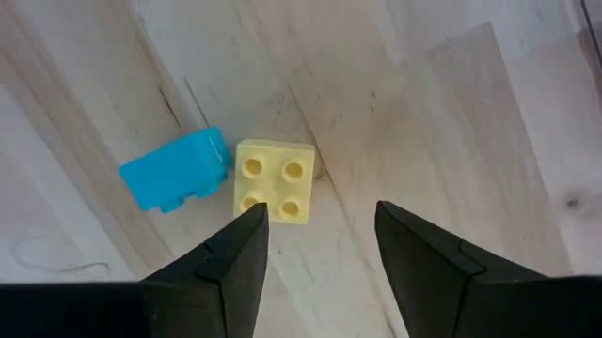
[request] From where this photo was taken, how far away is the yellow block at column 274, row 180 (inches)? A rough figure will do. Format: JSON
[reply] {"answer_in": 5}
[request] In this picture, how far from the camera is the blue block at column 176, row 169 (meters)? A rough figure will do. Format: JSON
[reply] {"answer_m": 0.11}
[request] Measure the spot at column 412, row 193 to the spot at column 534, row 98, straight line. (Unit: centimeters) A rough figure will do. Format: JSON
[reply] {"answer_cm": 7}
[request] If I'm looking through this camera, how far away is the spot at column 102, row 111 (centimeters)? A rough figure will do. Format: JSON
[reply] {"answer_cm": 14}
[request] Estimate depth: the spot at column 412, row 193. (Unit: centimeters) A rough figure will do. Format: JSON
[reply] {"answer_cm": 14}
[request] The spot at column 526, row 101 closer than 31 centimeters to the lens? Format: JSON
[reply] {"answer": true}
